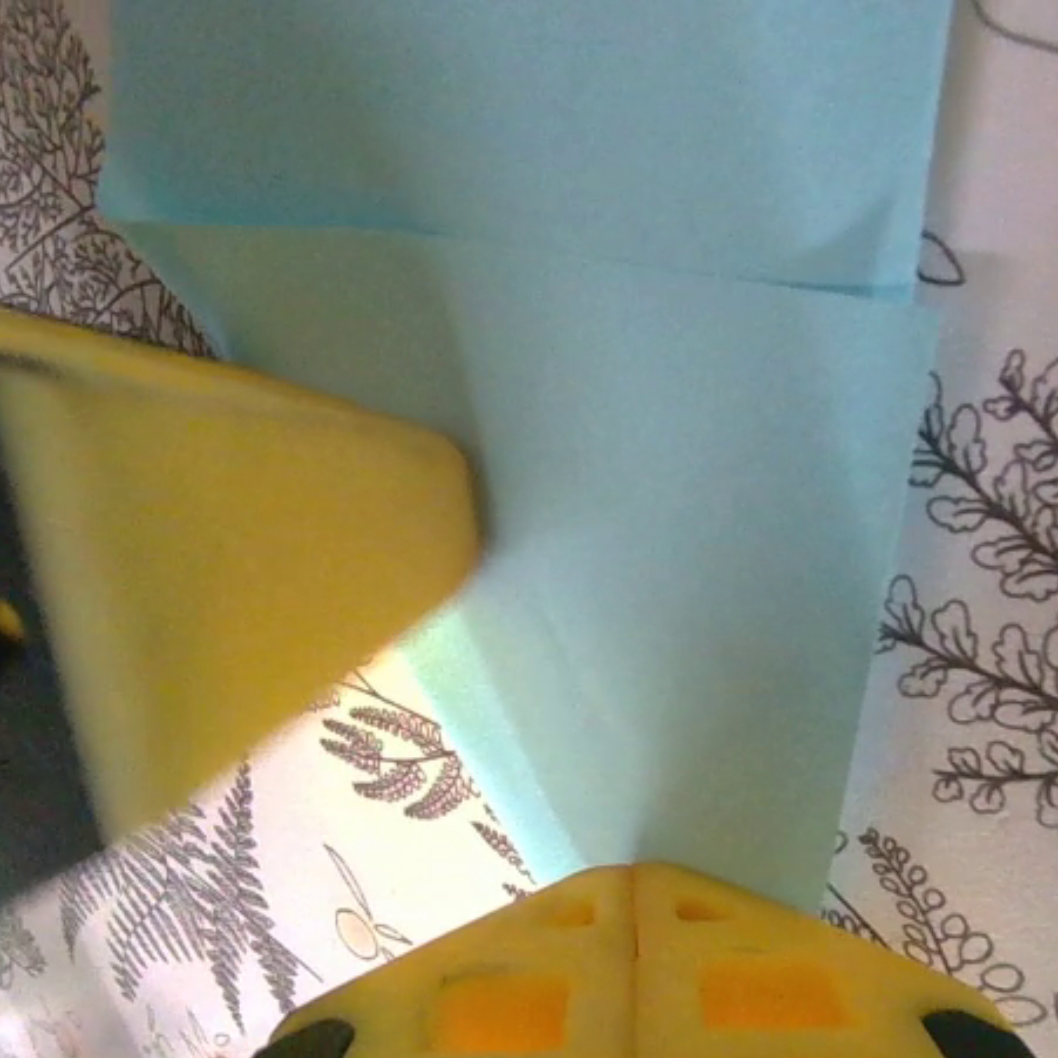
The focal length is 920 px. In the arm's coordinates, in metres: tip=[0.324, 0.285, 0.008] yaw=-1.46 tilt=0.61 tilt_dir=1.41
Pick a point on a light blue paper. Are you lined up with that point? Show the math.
Light blue paper: pixel (737, 139)
Going straight down, the gripper lands at: (642, 906)
Gap right in the picture ≈ 0.012 m
Gap up in the picture ≈ 0.071 m
Picture right, in the arm's axes = (cos(yaw), sin(yaw)) = (cos(-1.46), sin(-1.46)) = (0.111, -0.994)
Picture up, in the arm's axes = (-sin(yaw), cos(yaw)) = (0.994, 0.111)
Move = gap right · picture right + gap up · picture up = 0.012 · (0.111, -0.994) + 0.071 · (0.994, 0.111) = (0.072, -0.004) m
Goal = tip + move = (0.324, 0.285) + (0.072, -0.004) = (0.396, 0.281) m
Distance to move = √(0.072² + (-0.004)²) = 0.072 m
Lined up (within 0.02 m)? 0.072 ≥ 0.02, so no
